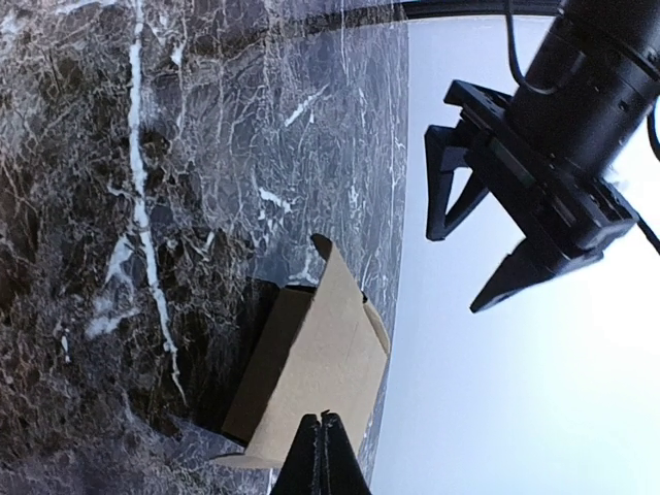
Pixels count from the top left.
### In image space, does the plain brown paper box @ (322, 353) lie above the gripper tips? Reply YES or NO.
YES.

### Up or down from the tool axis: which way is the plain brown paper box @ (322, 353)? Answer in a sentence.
To aim directly at the plain brown paper box @ (322, 353), the end effector must shift, in its own frame, down.

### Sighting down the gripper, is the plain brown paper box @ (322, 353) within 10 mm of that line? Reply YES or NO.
NO

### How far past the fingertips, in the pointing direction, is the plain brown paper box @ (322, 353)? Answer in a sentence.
Projected onto the approach axis, the distance from the fingertips to the plain brown paper box @ (322, 353) comes to 0.071 m.

